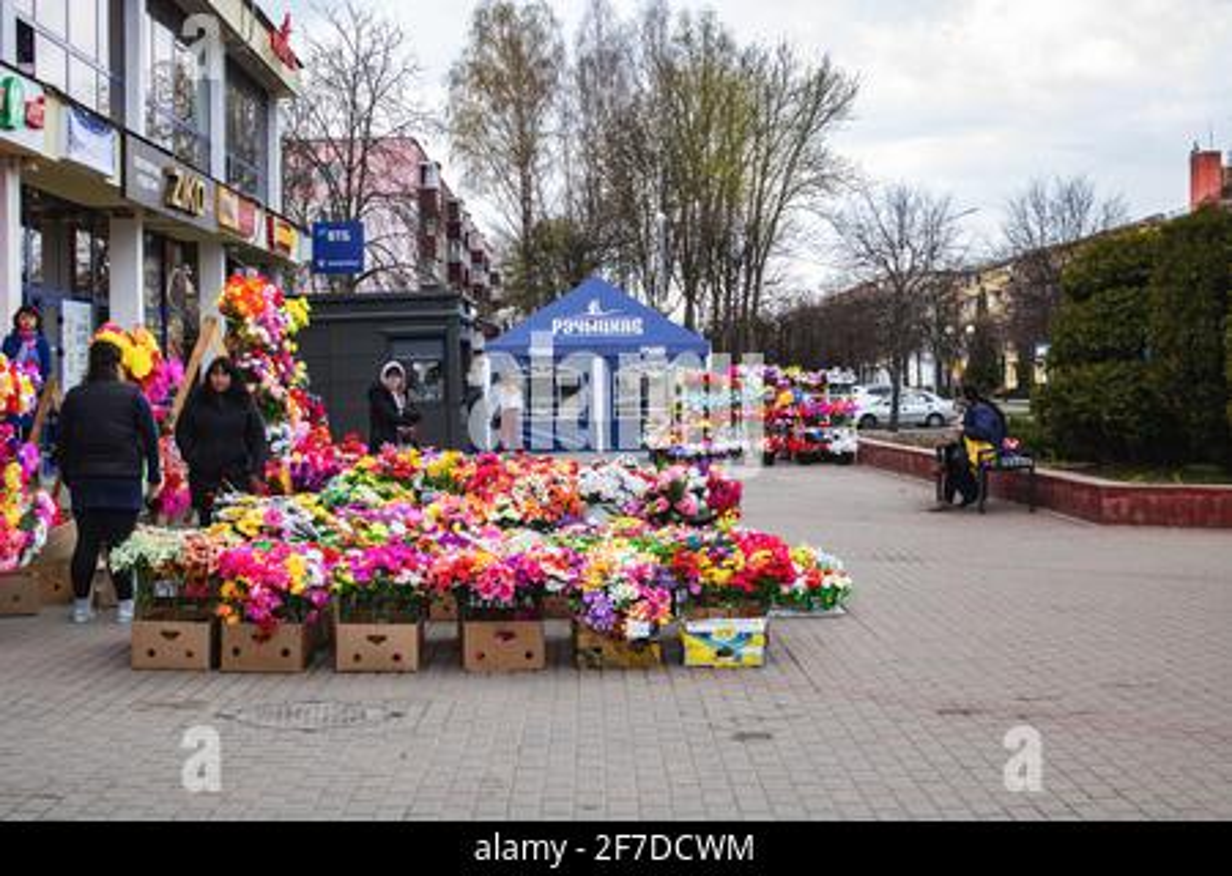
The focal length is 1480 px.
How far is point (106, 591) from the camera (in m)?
10.531
